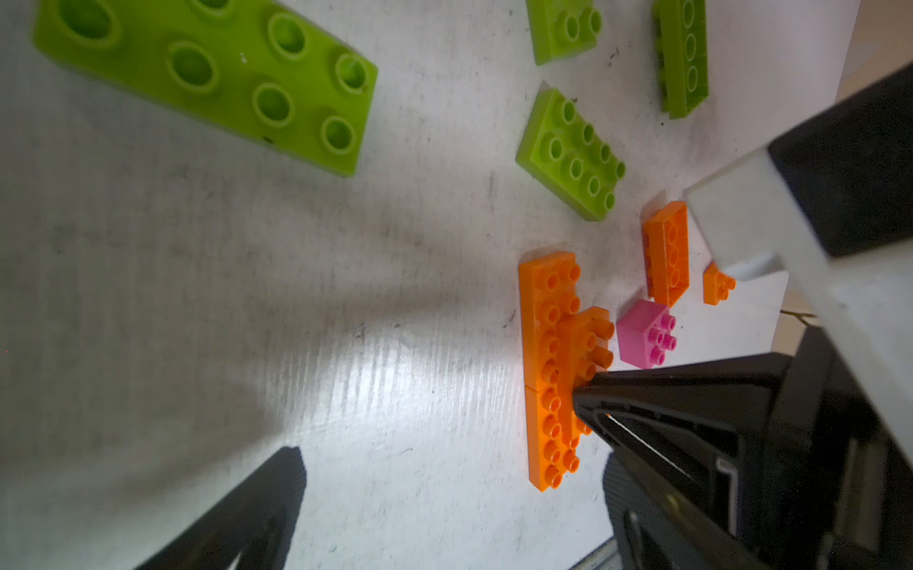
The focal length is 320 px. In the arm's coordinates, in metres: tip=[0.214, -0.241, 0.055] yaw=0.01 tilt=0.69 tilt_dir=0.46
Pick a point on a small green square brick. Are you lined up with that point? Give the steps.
Small green square brick: at (568, 159)
Spot straight below the gripper: (393, 401)
Gap right in the picture ≈ 0.080 m
Gap up in the picture ≈ 0.092 m
Picture right, in the arm's axes = (cos(yaw), sin(yaw)) = (cos(0.01), sin(0.01)) = (1.000, 0.010)
Picture up, in the arm's axes = (-sin(yaw), cos(yaw)) = (-0.010, 1.000)
Move = gap right × picture right + gap up × picture up = 0.080 × (1.000, 0.010) + 0.092 × (-0.010, 1.000) = (0.079, 0.093) m
Goal = tip + move = (0.214, -0.241) + (0.079, 0.093) = (0.293, -0.148) m
Length of the move = √(0.079² + 0.093²) = 0.122 m
Lined up (within 0.02 m)? 0.122 ≥ 0.02, so no
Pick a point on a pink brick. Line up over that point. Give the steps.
Pink brick: at (645, 327)
Spot straight below the gripper: (393, 401)
Gap right in the picture ≈ 0.162 m
Gap up in the picture ≈ 0.004 m
Picture right, in the arm's axes = (cos(yaw), sin(yaw)) = (cos(0.01), sin(0.01)) = (1.000, 0.010)
Picture up, in the arm's axes = (-sin(yaw), cos(yaw)) = (-0.010, 1.000)
Move = gap right × picture right + gap up × picture up = 0.162 × (1.000, 0.010) + 0.004 × (-0.010, 1.000) = (0.162, 0.006) m
Goal = tip + move = (0.214, -0.241) + (0.162, 0.006) = (0.376, -0.235) m
Length of the move = √(0.162² + 0.006²) = 0.162 m
Lined up to begin with (within 0.02 m)? 0.162 ≥ 0.02, so no
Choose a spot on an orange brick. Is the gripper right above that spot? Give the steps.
Orange brick: at (667, 226)
Spot straight below the gripper: (393, 401)
Gap right in the picture ≈ 0.187 m
Gap up in the picture ≈ 0.063 m
Picture right, in the arm's axes = (cos(yaw), sin(yaw)) = (cos(0.01), sin(0.01)) = (1.000, 0.010)
Picture up, in the arm's axes = (-sin(yaw), cos(yaw)) = (-0.010, 1.000)
Move = gap right × picture right + gap up × picture up = 0.187 × (1.000, 0.010) + 0.063 × (-0.010, 1.000) = (0.186, 0.065) m
Goal = tip + move = (0.214, -0.241) + (0.186, 0.065) = (0.400, -0.176) m
Length of the move = √(0.186² + 0.065²) = 0.197 m
Lined up (within 0.02 m)? 0.197 ≥ 0.02, so no
